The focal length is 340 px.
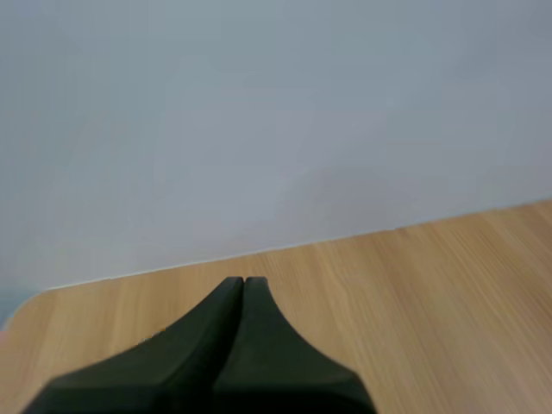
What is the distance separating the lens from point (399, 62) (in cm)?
31.5

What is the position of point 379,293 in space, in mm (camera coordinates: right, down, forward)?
(124, 112, 428)

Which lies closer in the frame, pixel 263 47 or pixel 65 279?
pixel 263 47

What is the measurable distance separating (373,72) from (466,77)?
0.104m

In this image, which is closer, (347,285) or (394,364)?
(394,364)

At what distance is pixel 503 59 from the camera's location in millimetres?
334

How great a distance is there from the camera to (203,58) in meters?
0.279

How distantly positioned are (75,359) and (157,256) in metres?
0.150

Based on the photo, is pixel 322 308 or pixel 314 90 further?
pixel 322 308

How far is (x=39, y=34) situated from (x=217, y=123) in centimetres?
14.9

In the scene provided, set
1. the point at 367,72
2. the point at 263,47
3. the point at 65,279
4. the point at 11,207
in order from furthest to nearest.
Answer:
1. the point at 65,279
2. the point at 11,207
3. the point at 367,72
4. the point at 263,47

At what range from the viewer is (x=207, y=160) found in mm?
356

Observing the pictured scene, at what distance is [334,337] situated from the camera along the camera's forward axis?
1.287 ft

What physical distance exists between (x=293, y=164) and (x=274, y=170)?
0.023 meters

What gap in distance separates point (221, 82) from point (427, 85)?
0.677 feet

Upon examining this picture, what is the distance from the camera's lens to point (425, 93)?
345mm

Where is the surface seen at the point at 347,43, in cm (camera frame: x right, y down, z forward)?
(5.7, -14.3, 29.2)

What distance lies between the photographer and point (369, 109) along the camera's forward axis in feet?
1.138

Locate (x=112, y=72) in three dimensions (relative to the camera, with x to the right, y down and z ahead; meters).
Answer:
(-0.139, -0.110, 0.273)

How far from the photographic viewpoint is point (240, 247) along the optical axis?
473mm

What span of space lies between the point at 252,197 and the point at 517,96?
0.320m

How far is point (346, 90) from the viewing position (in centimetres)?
32.6

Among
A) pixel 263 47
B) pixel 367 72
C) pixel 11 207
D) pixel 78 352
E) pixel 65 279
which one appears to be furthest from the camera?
pixel 65 279
